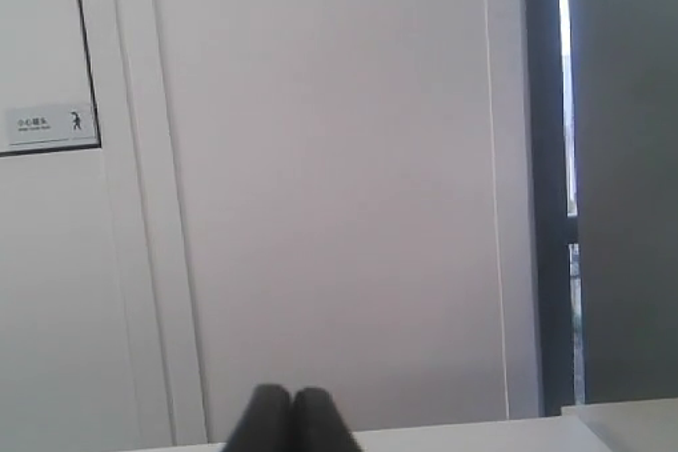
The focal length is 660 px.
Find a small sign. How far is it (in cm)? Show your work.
Location: (45, 126)
Endpoints: (7, 130), (95, 122)
Span in the image = √((95 - 7)² + (130 - 122)²) = 88 px
True span ≈ 14.5 cm
Depth = focal length · true span / span in the image = 660 · 14.5 / 88 = 108.8 cm
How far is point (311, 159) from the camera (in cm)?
103.9
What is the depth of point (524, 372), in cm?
104.2
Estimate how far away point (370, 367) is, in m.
1.066
